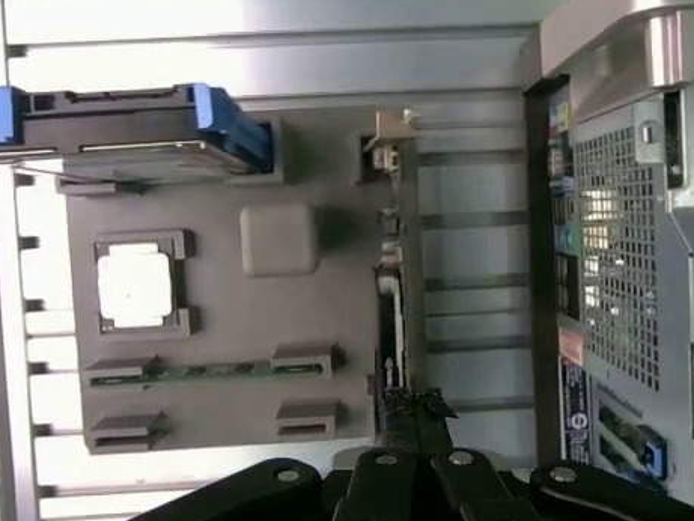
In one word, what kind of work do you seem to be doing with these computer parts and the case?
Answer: Assembly
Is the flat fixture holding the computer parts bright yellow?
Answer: No, the fixture holding the parts is grey.
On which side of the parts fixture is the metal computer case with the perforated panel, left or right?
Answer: Right
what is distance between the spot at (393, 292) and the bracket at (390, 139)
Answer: Straight line: 0.081 m.
